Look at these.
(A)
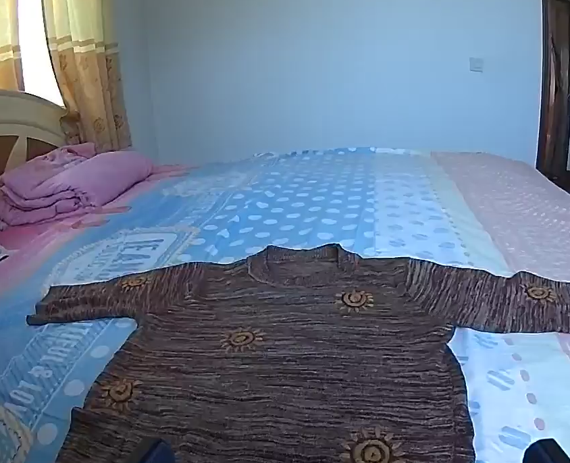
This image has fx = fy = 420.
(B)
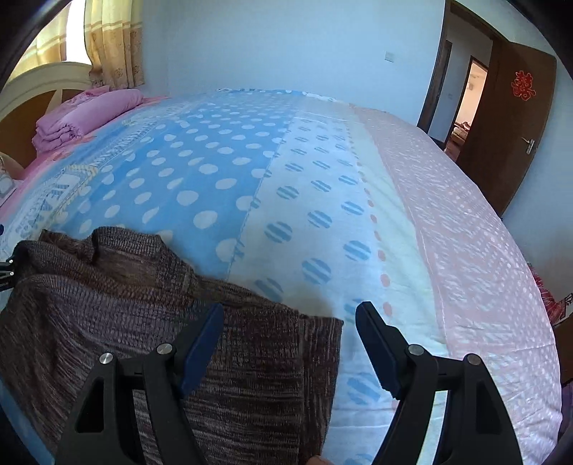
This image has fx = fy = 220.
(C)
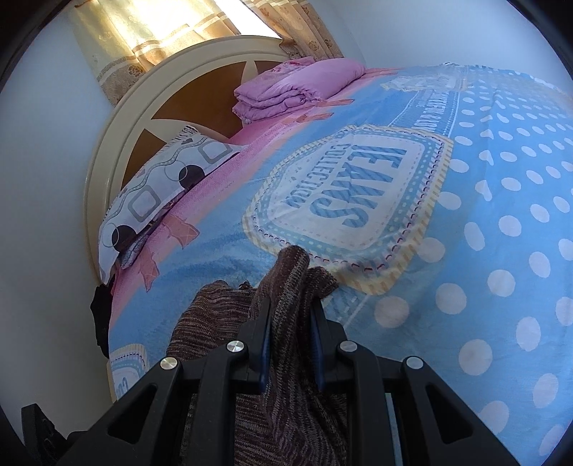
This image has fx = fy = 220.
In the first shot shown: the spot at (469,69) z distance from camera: 7 ft.
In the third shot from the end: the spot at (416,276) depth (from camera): 2 ft.
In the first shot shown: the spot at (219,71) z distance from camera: 8 ft.
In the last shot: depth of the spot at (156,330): 1 ft.
